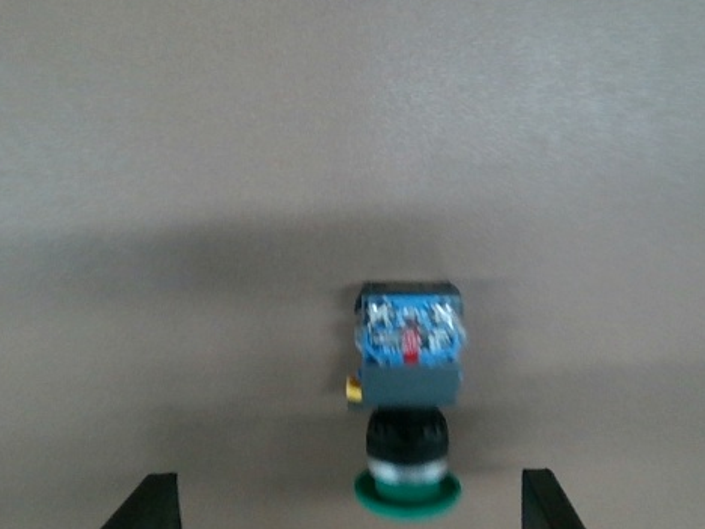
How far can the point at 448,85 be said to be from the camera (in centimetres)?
20.4

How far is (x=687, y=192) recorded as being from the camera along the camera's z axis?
201 millimetres

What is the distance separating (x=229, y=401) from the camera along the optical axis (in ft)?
0.76

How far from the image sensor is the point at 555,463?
22.1 centimetres

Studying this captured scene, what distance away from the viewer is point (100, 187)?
22.4 centimetres

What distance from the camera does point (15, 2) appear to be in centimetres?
21.7

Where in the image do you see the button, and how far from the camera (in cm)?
(410, 389), 18.5 cm

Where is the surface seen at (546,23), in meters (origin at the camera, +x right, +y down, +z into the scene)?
(0.067, -0.083, 0.197)

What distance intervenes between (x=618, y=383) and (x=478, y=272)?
6.9cm

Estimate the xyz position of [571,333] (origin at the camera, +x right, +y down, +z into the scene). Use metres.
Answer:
(0.082, 0.026, 0.213)

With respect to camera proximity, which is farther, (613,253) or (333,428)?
(333,428)

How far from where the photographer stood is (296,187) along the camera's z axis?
0.22 m

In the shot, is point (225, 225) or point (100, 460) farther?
point (100, 460)

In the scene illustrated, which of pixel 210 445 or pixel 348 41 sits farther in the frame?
pixel 210 445

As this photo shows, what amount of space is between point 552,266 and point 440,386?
0.07 metres

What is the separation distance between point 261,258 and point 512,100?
108 millimetres

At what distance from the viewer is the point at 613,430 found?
217 mm

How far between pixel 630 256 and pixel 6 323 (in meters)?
0.24
